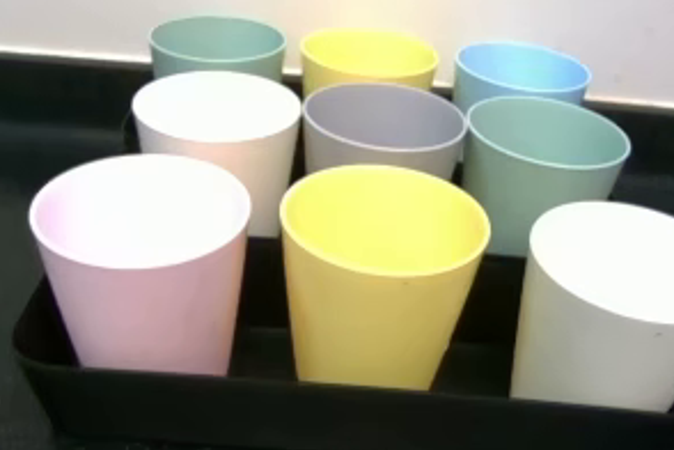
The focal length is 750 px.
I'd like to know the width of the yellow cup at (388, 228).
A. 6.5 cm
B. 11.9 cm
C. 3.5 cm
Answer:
A.
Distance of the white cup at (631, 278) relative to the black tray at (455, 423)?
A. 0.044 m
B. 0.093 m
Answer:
B.
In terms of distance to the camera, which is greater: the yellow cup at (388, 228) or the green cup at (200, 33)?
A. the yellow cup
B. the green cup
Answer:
B.
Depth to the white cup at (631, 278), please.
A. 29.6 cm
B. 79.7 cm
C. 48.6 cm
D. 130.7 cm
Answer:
A.
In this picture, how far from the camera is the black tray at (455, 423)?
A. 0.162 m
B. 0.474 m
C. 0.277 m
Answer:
C.
